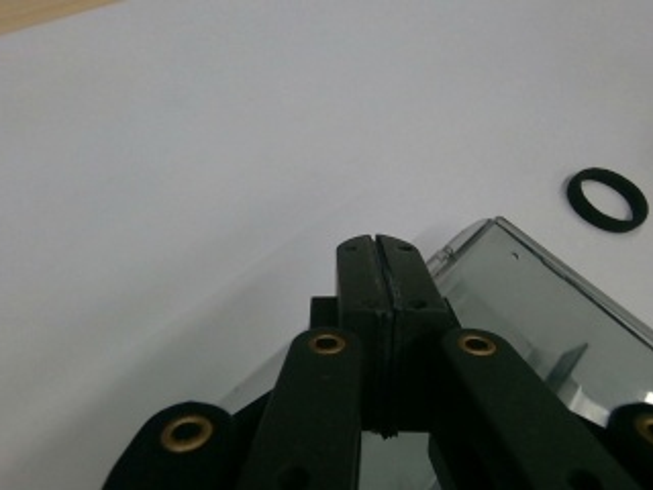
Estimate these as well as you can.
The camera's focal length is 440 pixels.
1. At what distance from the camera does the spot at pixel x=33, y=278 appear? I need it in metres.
About 0.188 m.
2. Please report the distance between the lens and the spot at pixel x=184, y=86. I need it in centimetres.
Approximately 26.2 cm.
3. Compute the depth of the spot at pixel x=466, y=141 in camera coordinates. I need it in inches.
Depth: 10.8 in.
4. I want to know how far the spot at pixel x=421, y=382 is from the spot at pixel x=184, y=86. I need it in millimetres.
~239 mm
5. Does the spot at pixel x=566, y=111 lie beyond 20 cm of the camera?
Yes
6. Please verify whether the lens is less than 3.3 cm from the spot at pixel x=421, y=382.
No
